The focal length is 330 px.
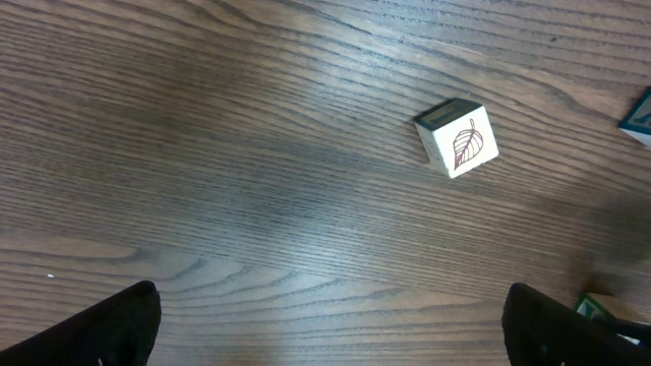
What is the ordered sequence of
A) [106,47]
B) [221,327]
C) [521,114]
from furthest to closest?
[221,327] → [521,114] → [106,47]

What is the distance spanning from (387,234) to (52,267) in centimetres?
22.2

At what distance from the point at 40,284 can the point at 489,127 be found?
296 millimetres

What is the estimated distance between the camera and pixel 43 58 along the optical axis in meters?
0.170

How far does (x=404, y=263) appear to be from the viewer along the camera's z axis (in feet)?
0.778

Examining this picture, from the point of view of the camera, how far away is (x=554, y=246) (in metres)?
0.244

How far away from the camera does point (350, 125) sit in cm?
19.7

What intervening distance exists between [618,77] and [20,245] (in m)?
0.387

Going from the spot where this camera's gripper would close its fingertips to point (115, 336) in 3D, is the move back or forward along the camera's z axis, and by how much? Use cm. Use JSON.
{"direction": "back", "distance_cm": 2.0}

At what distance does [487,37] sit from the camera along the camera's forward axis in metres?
0.186

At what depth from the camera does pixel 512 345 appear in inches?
3.53

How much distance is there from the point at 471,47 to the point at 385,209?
11.0 centimetres

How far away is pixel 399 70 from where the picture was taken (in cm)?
18.8

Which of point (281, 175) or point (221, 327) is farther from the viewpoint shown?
point (221, 327)

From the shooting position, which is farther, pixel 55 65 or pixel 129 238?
pixel 129 238

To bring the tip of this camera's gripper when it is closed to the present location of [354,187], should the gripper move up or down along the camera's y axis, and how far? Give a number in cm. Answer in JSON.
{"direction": "up", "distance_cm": 3.1}

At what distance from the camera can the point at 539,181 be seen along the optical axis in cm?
22.2

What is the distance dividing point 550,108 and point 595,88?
2.9 cm

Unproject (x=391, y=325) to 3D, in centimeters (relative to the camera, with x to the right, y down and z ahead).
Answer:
(5.0, 11.1, 25.7)

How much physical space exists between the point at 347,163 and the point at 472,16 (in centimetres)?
10.7

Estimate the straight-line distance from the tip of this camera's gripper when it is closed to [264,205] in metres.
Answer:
0.124

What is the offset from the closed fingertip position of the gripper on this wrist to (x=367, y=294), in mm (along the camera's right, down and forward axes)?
(31, 48, 149)

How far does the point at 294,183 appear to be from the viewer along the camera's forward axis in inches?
8.17

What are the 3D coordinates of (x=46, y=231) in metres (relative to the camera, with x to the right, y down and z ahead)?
(-0.175, 0.030, 0.204)

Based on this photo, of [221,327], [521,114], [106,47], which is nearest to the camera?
[106,47]

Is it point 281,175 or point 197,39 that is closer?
point 197,39

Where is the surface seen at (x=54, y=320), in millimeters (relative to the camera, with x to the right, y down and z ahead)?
(-190, 96, 229)
